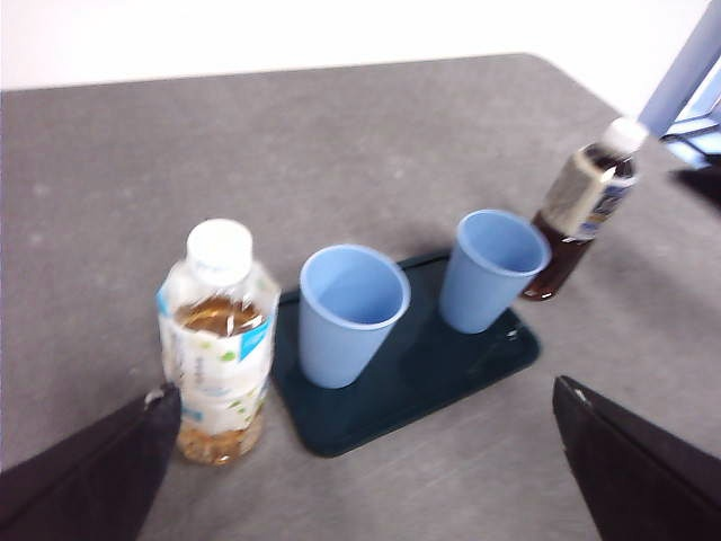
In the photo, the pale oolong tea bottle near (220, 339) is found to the left of the gripper.
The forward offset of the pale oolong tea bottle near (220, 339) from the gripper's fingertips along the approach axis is 13 centimeters.
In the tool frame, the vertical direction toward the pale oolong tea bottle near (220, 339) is down.
